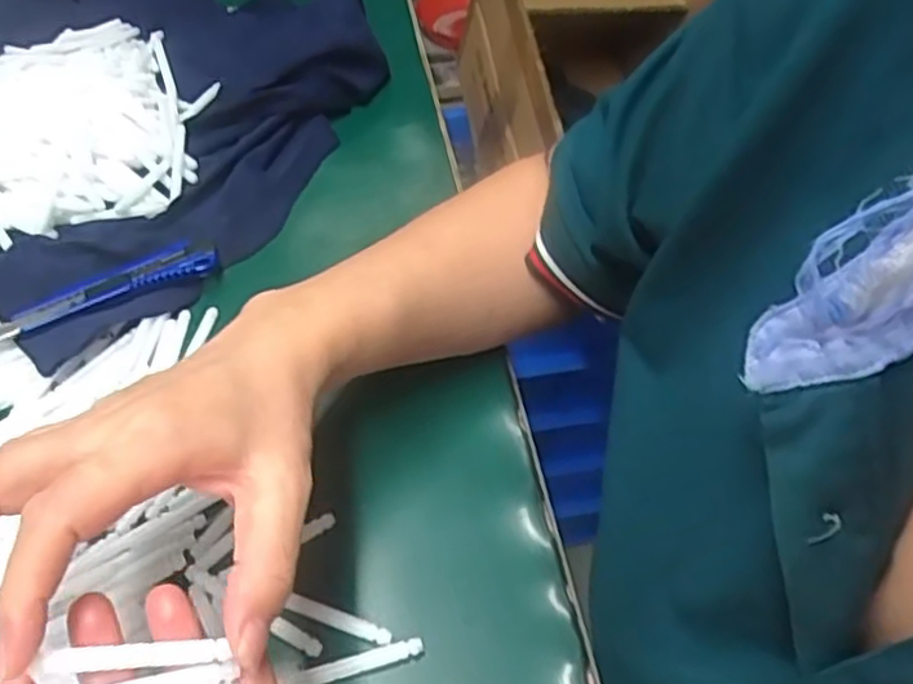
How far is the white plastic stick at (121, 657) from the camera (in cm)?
23.8
